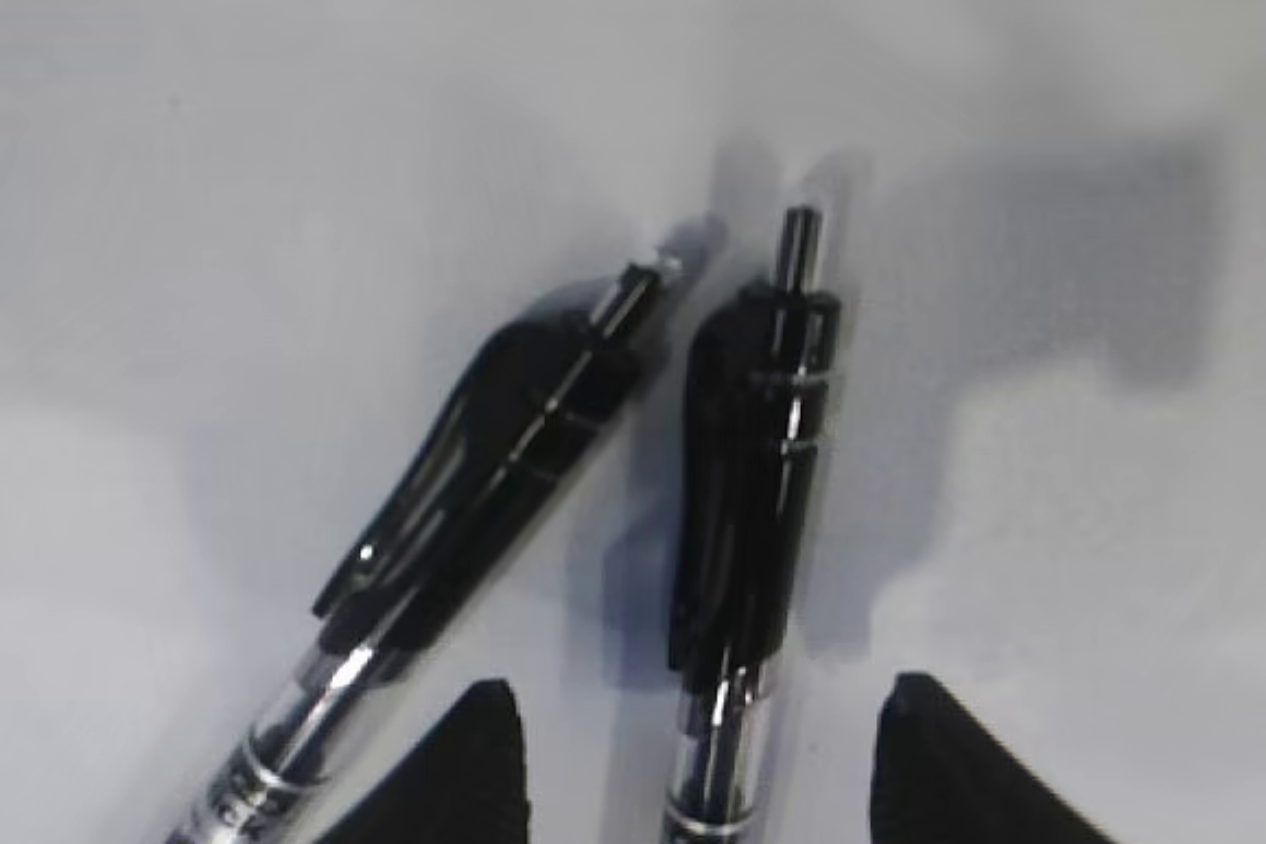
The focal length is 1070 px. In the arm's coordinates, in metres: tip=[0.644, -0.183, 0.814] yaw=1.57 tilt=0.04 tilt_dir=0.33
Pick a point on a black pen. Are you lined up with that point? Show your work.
Black pen: at (547, 383)
Where the gripper would land: (692, 665)
Error right in the image ≈ -0.016 m
Error up in the image ≈ 0.034 m
Image right, in the arm's axes = (cos(yaw), sin(yaw)) = (cos(1.57), sin(1.57)) = (0.001, 1.000)
Image up, in the arm's axes = (-sin(yaw), cos(yaw)) = (-1.000, 0.001)
Move = error right * image right + error up * image up = -0.016 * (0.001, 1.000) + 0.034 * (-1.000, 0.001) = (-0.034, -0.016) m
New position = tip + move = (0.644, -0.183) + (-0.034, -0.016) = (0.610, -0.199) m
Distance to move = sqrt((-0.034)^2 + (-0.016)^2) = 0.038 m
Lined up (within 0.02 m)? 0.038 >= 0.02, so no
